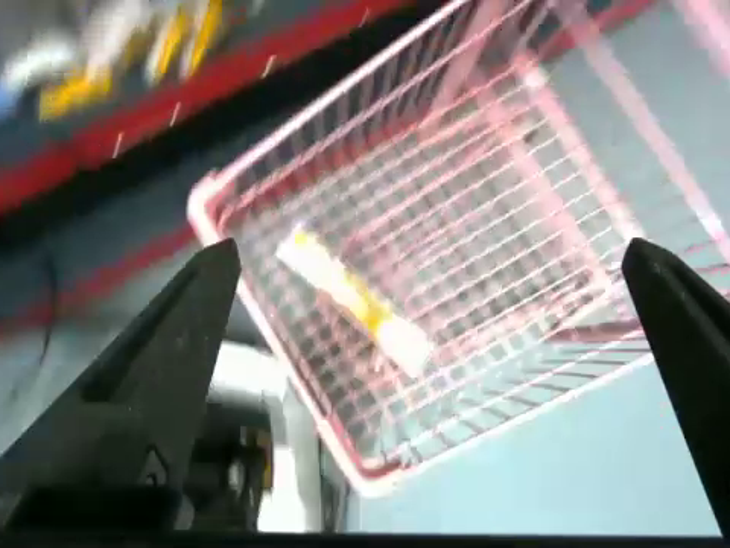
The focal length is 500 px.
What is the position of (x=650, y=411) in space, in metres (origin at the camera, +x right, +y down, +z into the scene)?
(0.641, 0.311, 1.092)

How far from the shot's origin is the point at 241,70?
2.352ft

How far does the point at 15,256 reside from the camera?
1098mm

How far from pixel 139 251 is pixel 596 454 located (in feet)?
3.60

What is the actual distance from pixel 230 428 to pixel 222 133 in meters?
0.61

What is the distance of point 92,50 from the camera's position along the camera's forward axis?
0.67 metres

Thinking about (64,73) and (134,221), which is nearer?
(64,73)

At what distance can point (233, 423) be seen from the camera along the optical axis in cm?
91.7

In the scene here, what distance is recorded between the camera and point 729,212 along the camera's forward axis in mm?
1148

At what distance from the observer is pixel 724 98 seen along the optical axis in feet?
3.80

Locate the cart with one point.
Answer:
(286,168)

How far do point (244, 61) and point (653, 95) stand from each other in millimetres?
983

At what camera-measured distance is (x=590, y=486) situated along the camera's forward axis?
3.562 feet

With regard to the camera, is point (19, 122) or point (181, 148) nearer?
point (19, 122)

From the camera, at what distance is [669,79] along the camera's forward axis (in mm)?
1164

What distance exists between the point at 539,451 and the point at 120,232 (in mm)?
1025

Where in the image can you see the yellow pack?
(355, 305)

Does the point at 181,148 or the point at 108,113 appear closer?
the point at 108,113

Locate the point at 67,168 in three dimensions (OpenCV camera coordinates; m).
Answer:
(-0.421, -0.150, 0.728)
